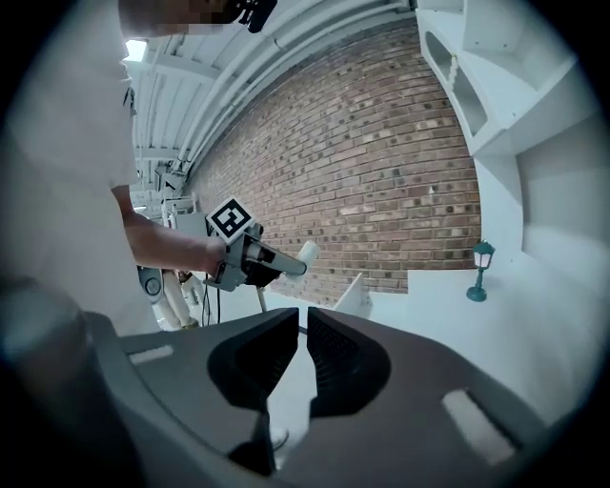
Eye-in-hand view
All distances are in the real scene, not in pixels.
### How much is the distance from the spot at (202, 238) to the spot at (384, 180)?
86.0 cm

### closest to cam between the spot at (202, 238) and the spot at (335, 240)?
The spot at (202, 238)

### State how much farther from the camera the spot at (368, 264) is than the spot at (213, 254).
63.4 cm

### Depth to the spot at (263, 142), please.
117.1 cm

